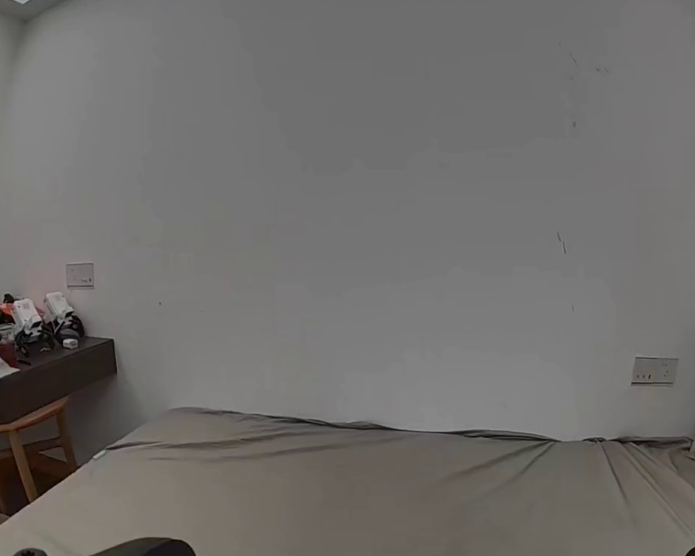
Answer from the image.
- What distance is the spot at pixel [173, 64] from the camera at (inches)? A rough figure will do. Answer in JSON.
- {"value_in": 56}
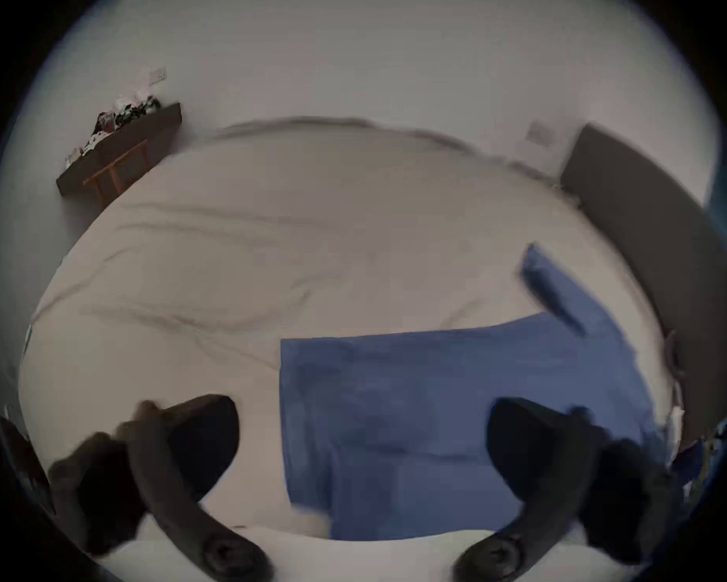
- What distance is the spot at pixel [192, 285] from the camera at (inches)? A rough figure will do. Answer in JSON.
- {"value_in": 9}
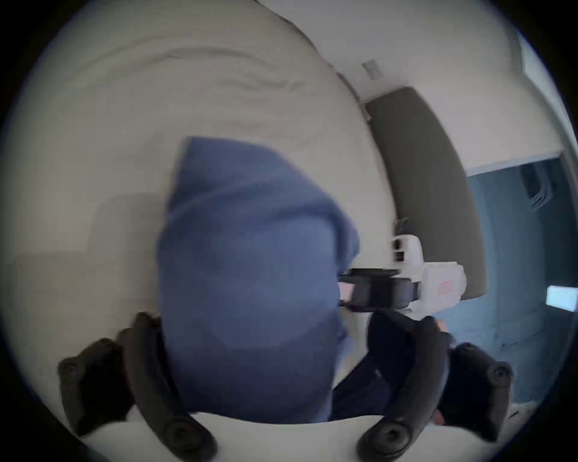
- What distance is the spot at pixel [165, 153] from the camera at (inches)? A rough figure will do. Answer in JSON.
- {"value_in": 3}
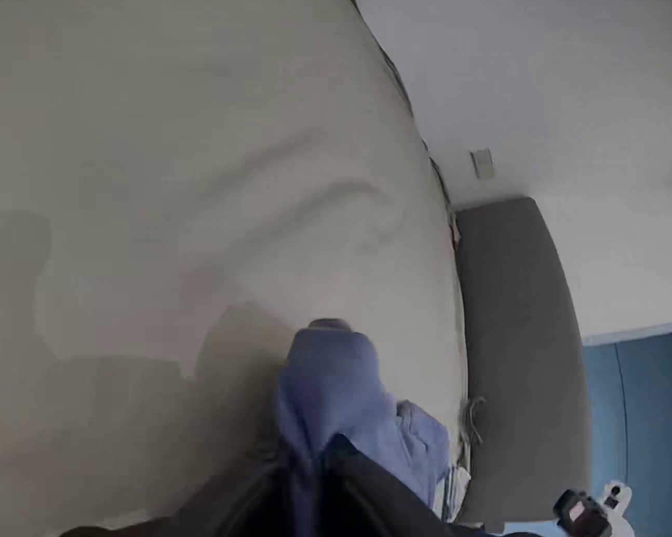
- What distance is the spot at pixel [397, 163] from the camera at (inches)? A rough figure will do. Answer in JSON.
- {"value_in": 22}
